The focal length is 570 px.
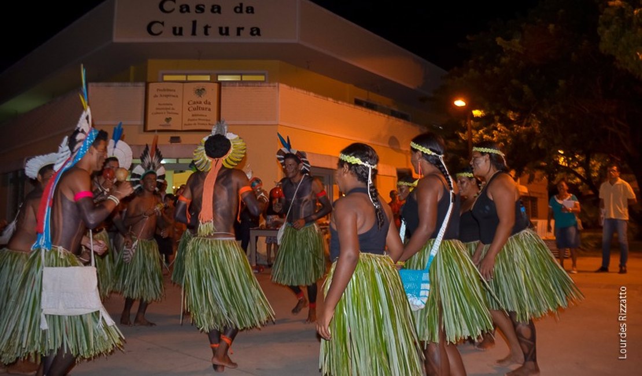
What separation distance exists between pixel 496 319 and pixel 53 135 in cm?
1551

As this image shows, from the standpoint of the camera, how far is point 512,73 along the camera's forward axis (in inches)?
659

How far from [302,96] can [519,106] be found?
623 centimetres

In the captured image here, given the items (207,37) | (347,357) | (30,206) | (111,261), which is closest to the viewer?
(347,357)

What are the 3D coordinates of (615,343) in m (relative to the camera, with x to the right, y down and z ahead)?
(2.54, 1.35, 4.91)

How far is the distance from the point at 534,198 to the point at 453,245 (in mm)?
24992

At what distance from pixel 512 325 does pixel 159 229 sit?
745 centimetres

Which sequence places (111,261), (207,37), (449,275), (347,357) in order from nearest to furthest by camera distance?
(347,357), (449,275), (111,261), (207,37)

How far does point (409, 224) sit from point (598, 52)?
14681 millimetres

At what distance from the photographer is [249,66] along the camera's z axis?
53.6ft

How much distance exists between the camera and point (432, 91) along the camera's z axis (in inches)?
827

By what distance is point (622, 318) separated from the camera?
223 inches

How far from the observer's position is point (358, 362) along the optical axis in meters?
2.85

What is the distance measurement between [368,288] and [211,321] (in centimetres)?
180

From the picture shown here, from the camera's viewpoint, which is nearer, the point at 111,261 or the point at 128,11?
the point at 111,261

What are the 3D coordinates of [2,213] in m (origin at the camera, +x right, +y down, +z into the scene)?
(-11.36, 0.92, 20.30)

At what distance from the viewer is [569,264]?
11.5 metres

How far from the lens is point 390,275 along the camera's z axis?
302 centimetres

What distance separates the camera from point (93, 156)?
3.72m

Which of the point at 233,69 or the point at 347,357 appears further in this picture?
the point at 233,69

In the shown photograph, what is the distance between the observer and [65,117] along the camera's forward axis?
1600cm

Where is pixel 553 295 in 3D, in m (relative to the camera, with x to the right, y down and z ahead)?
(1.70, 0.79, 4.16)

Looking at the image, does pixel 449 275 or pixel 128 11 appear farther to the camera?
pixel 128 11
